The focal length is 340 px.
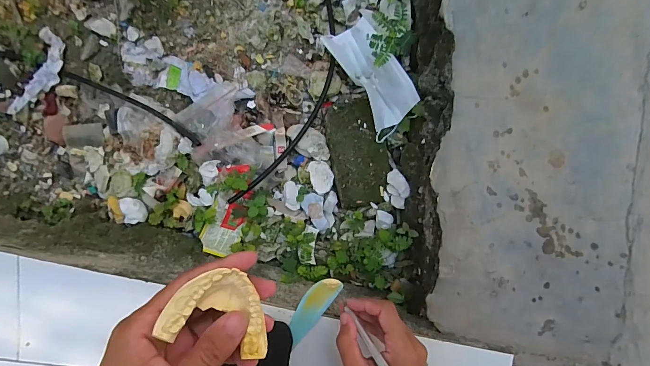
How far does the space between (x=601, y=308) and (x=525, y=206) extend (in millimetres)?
159

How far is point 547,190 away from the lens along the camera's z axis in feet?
1.336

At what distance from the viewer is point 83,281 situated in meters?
0.392

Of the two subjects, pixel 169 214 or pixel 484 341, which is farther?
pixel 169 214

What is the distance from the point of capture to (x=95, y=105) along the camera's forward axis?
0.571 metres

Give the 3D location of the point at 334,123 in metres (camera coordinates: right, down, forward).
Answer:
(0.015, -0.088, 0.508)

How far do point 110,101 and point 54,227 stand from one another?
0.690 ft

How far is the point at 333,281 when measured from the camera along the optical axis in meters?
0.392

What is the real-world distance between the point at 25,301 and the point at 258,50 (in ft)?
1.470

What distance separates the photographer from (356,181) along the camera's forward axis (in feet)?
1.656

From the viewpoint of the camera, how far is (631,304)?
0.411m

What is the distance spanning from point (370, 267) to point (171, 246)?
0.298m

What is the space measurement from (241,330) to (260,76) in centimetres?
43.9

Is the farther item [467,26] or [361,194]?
[361,194]

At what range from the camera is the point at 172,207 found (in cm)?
53.2

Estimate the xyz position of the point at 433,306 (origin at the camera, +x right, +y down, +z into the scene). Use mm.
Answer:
(132, 149, 410)

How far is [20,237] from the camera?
458 mm

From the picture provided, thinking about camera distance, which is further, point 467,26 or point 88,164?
point 88,164

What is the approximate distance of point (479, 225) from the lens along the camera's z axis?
406 millimetres

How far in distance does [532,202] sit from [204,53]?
532mm

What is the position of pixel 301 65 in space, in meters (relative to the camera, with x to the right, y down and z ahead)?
(-0.038, -0.192, 0.566)
